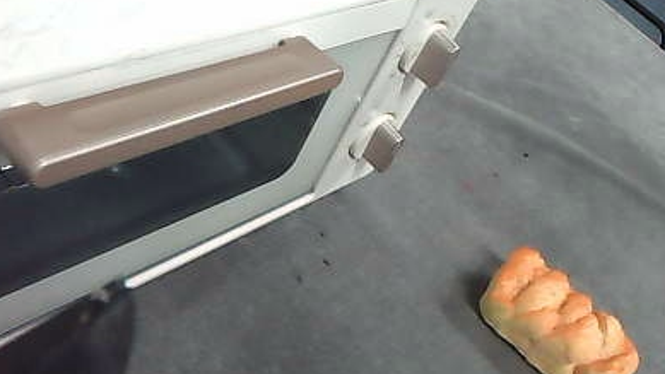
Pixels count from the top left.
Which way should you move, and how far in each direction, so you point directly at the bread @ (575, 342)? Roughly is fine. Answer: 10 cm to the right, then 23 cm down
How far are the fingers' ends from the white strip @ (298, 204)? Roughly is fine. Answer: 37 cm
Along the gripper's forward direction, how far do the fingertips have left to the bread @ (575, 342)? Roughly is fine. Answer: 30 cm
Align with the handle @ (55, 144): left or right? Answer: left
Say the depth of the handle @ (55, 144). Roughly is fine. Answer: 24 cm
